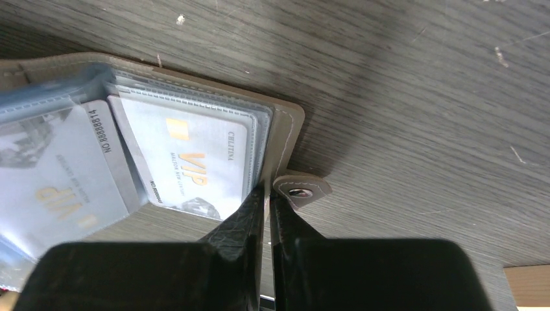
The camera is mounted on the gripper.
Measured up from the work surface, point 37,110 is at 2.5 cm.
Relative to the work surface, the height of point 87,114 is 1.6 cm.
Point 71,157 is 2.6 cm above the work surface.
